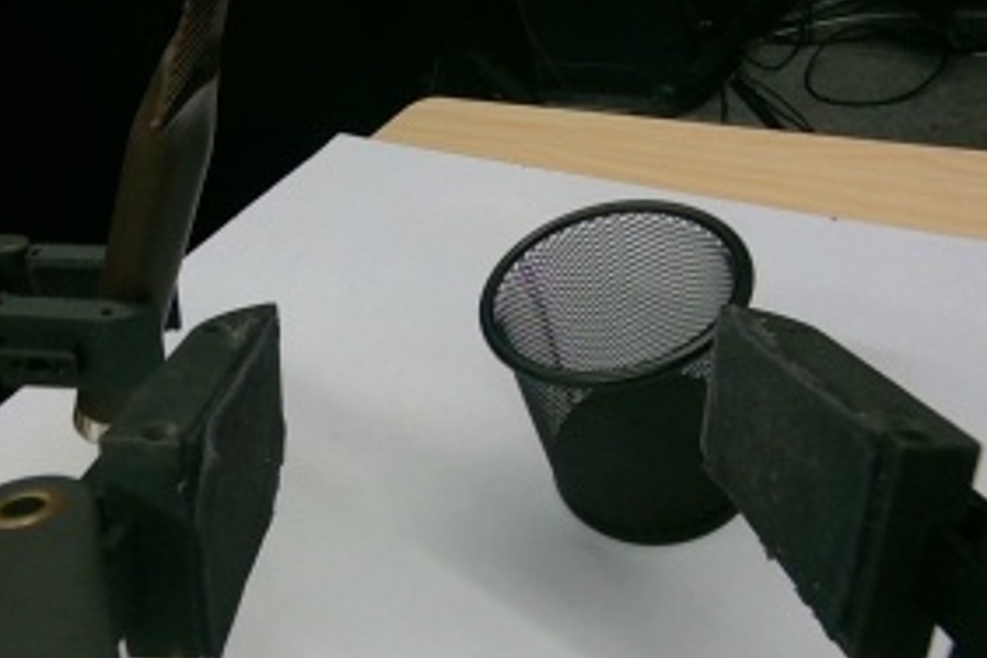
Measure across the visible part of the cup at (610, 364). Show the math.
True span ≈ 12.5 cm
Edges: (597, 529), (623, 201)
Apparent span = √((623 - 597)² + (529 - 201)²) = 329 px
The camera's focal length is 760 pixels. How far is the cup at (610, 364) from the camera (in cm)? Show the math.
Distance = focal length × true span / apparent span = 760 × 12.5 / 329 = 28.9 cm
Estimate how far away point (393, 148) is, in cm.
59.4
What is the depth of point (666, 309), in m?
0.305
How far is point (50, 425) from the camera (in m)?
0.472
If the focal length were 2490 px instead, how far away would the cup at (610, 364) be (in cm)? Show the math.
Distance = focal length × true span / apparent span = 2490 × 12.5 / 329 = 94.6 cm
